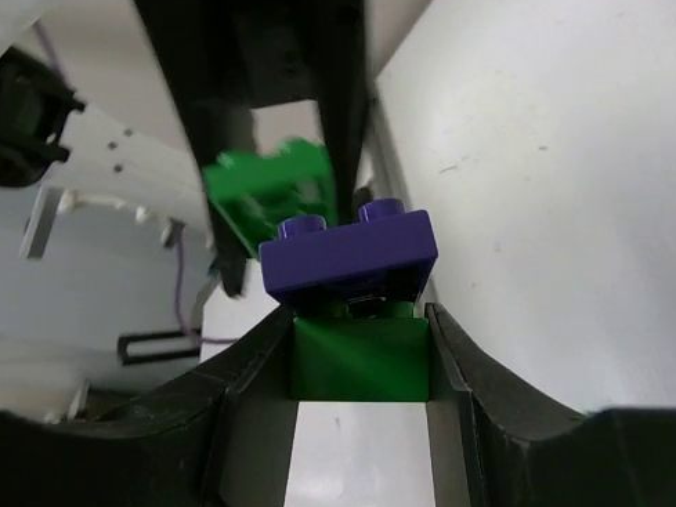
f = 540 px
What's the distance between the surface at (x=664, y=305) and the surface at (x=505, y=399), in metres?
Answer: 0.300 metres.
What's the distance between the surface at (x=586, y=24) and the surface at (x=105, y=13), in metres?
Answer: 0.553 metres.
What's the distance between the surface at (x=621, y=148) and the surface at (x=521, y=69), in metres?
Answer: 0.158 metres.
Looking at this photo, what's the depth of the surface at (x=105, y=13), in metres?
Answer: 0.673 metres.
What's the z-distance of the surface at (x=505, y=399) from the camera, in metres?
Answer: 0.079 metres.
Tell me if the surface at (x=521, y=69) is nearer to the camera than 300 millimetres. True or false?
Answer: False.
